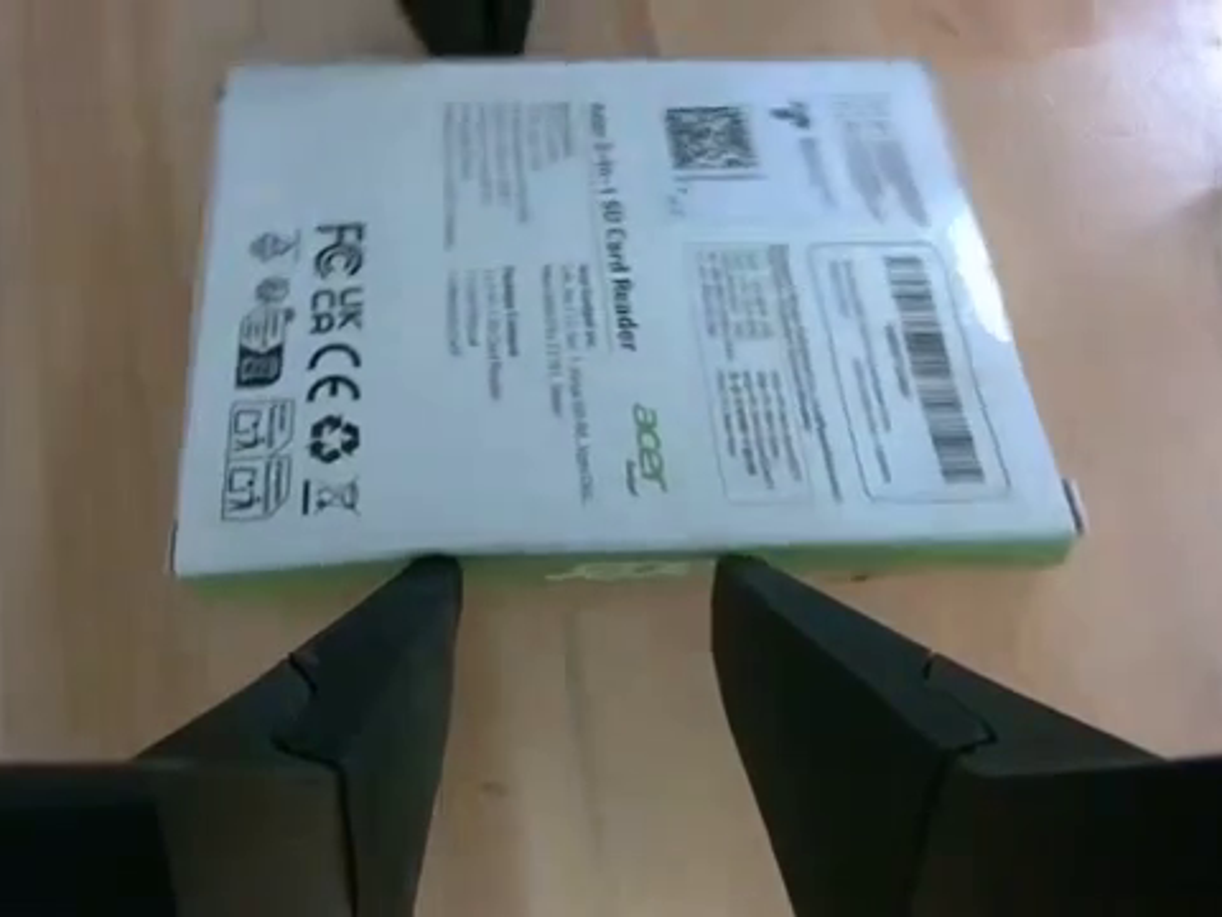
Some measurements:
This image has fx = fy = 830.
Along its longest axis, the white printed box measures 118 millimeters.
